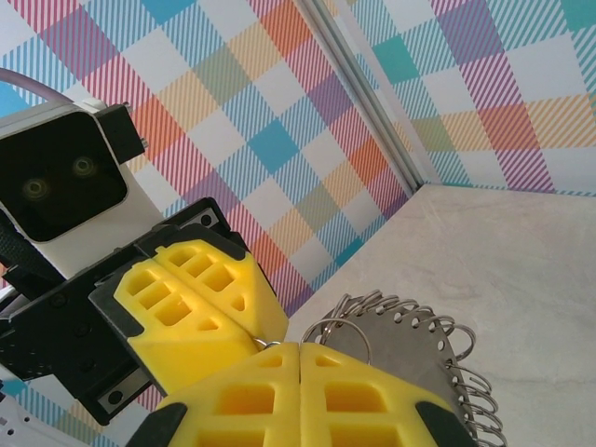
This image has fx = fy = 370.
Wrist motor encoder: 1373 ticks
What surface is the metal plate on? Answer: It is on a pale, flat tabletop.
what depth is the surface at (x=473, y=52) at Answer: 22.8 in.
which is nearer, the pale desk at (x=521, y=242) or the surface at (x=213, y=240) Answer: The surface at (x=213, y=240).
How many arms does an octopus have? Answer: Eight
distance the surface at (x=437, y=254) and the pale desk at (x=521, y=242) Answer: 5.5 in.
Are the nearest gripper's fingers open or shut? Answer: The nearest gripper's fingers are shut, pressed together.
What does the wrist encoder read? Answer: 1373 ticks
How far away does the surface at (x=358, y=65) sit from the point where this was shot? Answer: 31.8 in.
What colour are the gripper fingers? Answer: Yellow
